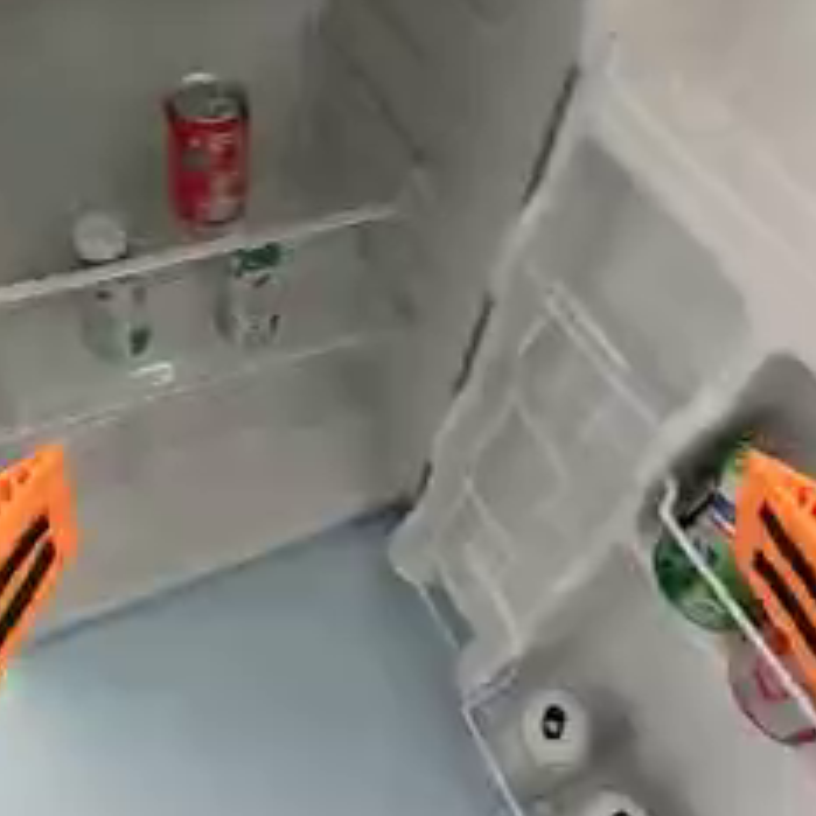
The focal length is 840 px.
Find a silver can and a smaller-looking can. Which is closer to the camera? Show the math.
Silver can: at (117, 330), depth ≈ 71.3 cm
Smaller-looking can: at (204, 106), depth ≈ 57.0 cm
Depths: 57.0 < 71.3
Closer to the camera: smaller-looking can
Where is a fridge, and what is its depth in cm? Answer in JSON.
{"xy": [656, 15], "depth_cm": 38.7}
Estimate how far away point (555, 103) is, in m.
0.535
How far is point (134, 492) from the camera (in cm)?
86.6
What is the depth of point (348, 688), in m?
0.819
